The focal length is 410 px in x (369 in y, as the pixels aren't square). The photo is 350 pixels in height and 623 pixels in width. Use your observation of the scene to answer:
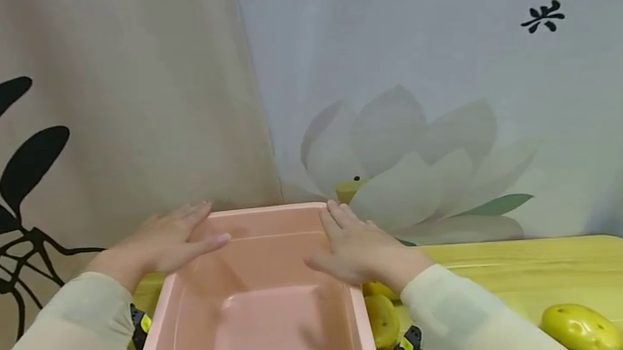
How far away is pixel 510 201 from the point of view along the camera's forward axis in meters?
0.699

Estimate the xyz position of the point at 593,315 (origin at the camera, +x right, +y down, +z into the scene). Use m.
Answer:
(0.364, 0.201, 0.526)

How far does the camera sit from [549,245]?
2.330 ft

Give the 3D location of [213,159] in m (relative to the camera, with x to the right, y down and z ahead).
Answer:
(-0.150, -0.025, 0.634)

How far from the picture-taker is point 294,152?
633 mm

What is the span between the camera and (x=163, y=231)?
502mm

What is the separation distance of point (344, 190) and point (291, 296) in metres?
0.208

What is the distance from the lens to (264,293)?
0.651 meters

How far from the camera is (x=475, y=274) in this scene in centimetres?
67.6

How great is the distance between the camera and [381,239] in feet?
1.488

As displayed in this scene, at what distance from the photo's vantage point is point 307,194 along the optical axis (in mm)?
676

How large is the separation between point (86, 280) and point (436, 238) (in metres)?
0.567

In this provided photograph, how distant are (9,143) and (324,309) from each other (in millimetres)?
522

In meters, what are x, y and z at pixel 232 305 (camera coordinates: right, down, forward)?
(-0.125, 0.228, 0.634)

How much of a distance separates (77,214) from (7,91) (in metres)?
0.232

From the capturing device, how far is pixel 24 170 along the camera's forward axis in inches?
23.62
